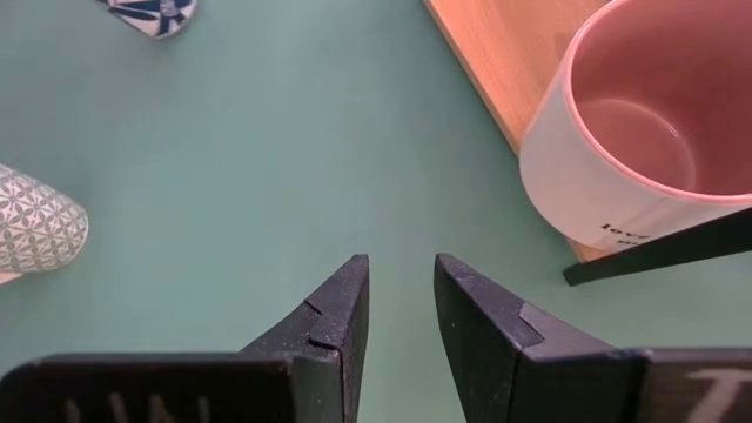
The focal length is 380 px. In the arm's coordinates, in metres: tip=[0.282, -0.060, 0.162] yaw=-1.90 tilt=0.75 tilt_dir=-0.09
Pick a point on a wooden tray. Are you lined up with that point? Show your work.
Wooden tray: at (508, 35)
Going straight down, the gripper lands at: (441, 322)
Error right in the image ≈ 0.062 m
Error up in the image ≈ 0.191 m
Image right, in the arm's axes = (cos(yaw), sin(yaw)) = (cos(-1.90), sin(-1.90)) = (-0.323, -0.946)
Image up, in the arm's axes = (-sin(yaw), cos(yaw)) = (0.946, -0.323)
Move = error right × image right + error up × image up = 0.062 × (-0.323, -0.946) + 0.191 × (0.946, -0.323) = (0.161, -0.120) m
Goal = tip + move = (0.282, -0.060) + (0.161, -0.120) = (0.443, -0.180) m
Length of the move = √(0.161² + (-0.120)²) = 0.201 m
Lined up (within 0.02 m)? 0.201 ≥ 0.02, so no
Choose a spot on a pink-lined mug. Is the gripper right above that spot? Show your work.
Pink-lined mug: at (636, 154)
Going straight down, the gripper lands at: (441, 322)
Error right in the image ≈ 0.118 m
Error up in the image ≈ 0.085 m
Image right, in the arm's axes = (cos(yaw), sin(yaw)) = (cos(-1.90), sin(-1.90)) = (-0.323, -0.946)
Image up, in the arm's axes = (-sin(yaw), cos(yaw)) = (0.946, -0.323)
Move = error right × image right + error up × image up = 0.118 × (-0.323, -0.946) + 0.085 × (0.946, -0.323) = (0.042, -0.139) m
Goal = tip + move = (0.282, -0.060) + (0.042, -0.139) = (0.324, -0.199) m
Length of the move = √(0.042² + (-0.139)²) = 0.145 m
Lined up (within 0.02 m)? 0.145 ≥ 0.02, so no
